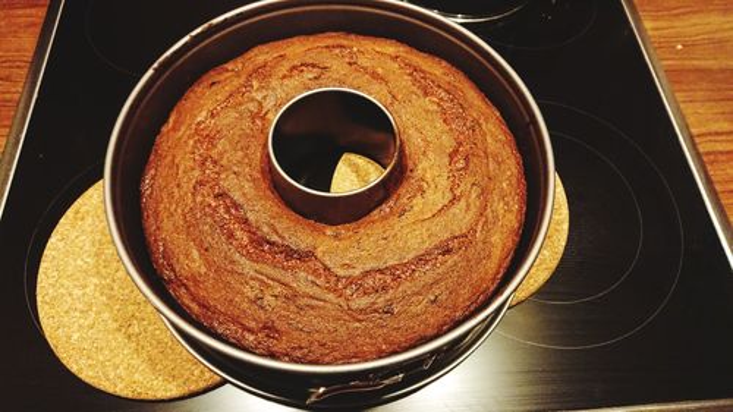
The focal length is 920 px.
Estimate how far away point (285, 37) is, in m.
0.662
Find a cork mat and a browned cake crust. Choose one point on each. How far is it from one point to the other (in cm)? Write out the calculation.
Cork mat: pixel (107, 314), depth ≈ 68.0 cm
Browned cake crust: pixel (324, 263), depth ≈ 56.9 cm
Difference in the image plane ≈ 17.2 cm
Depth difference = 68.0 − 56.9 = 11.1 cm
Distance = √(difference in the image plane² + depth difference²) = √(17.2² + 11.1²) = 20.5 cm
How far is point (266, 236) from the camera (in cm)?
57.2
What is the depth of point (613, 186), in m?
0.747
